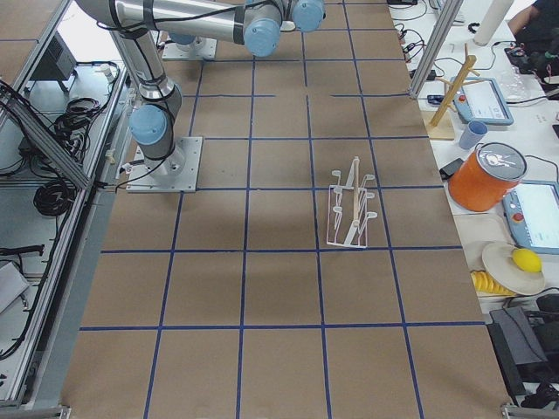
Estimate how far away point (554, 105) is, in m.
1.490
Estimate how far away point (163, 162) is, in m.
1.140
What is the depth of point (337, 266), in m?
1.032
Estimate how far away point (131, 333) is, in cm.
93.4
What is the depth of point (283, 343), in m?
0.921
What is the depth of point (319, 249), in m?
1.060
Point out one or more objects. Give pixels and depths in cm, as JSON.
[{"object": "black power adapter", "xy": [445, 172], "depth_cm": 125.6}, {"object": "aluminium frame post", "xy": [445, 21], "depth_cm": 112.0}, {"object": "wooden mug tree stand", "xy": [441, 126], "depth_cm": 140.6}, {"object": "white wire cup rack", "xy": [348, 218], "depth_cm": 111.8}, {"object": "blue-grey cup on desk", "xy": [475, 131], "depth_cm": 130.1}, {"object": "beige plate", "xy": [499, 260], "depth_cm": 108.6}]
